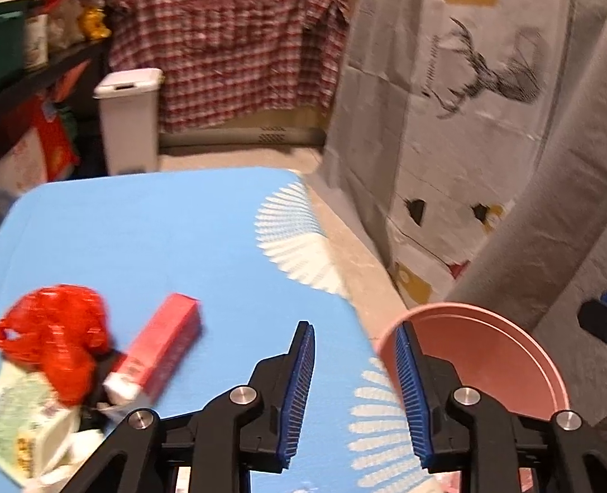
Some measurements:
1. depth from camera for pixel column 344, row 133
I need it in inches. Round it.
About 41 in.
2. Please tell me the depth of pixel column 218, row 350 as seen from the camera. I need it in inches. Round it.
I'd estimate 11 in.
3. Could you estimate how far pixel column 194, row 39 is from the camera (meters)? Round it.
Close to 0.95 m.
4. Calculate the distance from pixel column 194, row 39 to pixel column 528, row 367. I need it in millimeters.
~1224 mm
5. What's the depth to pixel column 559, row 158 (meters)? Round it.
Looks like 0.32 m.
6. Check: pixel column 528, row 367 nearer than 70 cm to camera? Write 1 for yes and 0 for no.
1
